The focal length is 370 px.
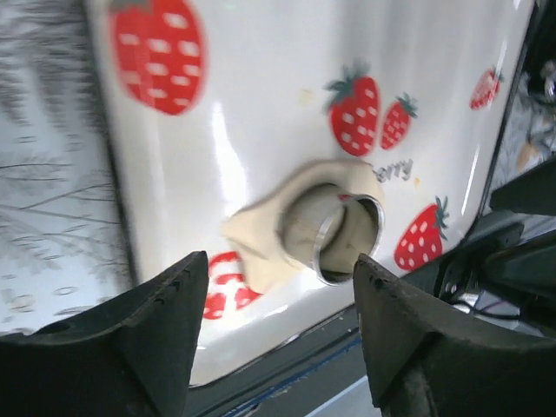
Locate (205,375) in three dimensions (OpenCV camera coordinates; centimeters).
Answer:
(-4.8, 11.0, 24.4)

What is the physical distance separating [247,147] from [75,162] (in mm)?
83

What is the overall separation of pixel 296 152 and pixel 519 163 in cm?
36.3

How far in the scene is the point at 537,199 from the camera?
22.8cm

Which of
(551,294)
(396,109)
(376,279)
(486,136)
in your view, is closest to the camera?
(376,279)

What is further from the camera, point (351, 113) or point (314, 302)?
point (314, 302)

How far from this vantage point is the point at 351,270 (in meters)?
0.253

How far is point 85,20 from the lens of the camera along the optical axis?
0.466 feet

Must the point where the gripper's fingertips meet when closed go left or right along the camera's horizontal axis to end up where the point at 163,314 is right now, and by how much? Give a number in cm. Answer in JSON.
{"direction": "left", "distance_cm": 2.9}

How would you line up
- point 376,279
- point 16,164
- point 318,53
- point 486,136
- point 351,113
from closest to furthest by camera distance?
point 376,279 → point 16,164 → point 318,53 → point 351,113 → point 486,136

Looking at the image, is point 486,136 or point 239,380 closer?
point 239,380

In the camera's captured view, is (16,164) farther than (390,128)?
No

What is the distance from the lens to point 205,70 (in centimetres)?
17.4

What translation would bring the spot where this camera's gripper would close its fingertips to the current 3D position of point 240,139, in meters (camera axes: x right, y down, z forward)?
(-0.020, -0.057, 0.049)

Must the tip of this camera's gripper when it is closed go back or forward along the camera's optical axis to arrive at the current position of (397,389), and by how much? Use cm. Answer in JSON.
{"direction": "back", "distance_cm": 6.1}

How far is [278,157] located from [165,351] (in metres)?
0.142

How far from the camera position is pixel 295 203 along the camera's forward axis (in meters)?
0.232

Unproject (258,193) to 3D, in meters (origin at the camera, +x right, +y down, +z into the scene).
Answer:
(-0.011, -0.009, 0.218)

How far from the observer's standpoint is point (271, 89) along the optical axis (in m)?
0.199

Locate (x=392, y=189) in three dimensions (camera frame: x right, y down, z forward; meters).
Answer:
(0.092, -0.015, 0.299)

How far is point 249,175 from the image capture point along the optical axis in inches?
8.25

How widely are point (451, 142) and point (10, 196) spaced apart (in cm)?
32.1

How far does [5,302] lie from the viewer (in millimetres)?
160

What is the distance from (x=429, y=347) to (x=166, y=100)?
14.6cm

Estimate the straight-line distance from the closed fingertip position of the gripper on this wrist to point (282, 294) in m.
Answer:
0.121

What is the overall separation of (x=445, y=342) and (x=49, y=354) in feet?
0.199

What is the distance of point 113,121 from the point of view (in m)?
0.160
